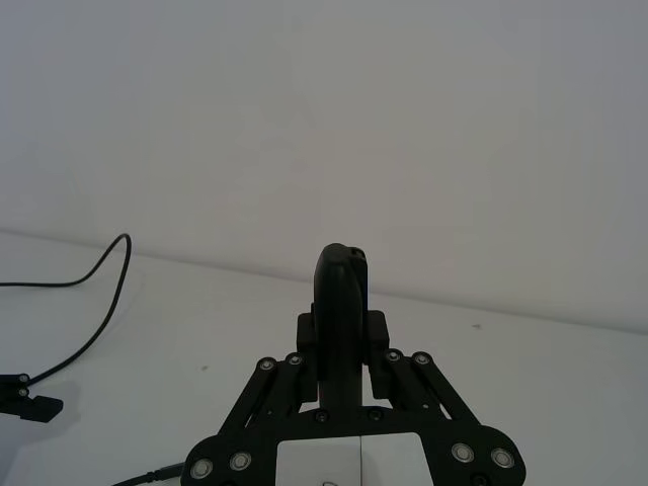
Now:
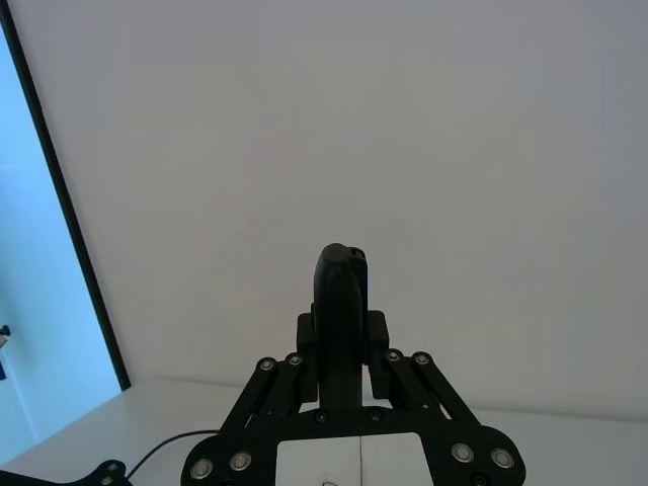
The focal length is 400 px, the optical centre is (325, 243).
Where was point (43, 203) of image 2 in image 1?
out of view
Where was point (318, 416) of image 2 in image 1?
on the gripper
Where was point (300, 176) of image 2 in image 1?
out of view
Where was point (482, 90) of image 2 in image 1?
out of view
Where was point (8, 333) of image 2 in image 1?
out of view
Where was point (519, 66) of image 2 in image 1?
out of view
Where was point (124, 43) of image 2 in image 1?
out of view
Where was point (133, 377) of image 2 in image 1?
out of view
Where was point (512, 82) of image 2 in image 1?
out of view
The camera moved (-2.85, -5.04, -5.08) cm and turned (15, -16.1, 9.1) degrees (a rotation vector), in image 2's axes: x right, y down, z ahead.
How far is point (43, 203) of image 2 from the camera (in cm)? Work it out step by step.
Same point in image 1: out of view, so can't triangulate
Estimated depth ≈ 90.3 cm
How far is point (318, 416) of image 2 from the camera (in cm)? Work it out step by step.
Same point in image 1: it moves with the camera, so can't triangulate
Estimated depth ≈ 11.4 cm
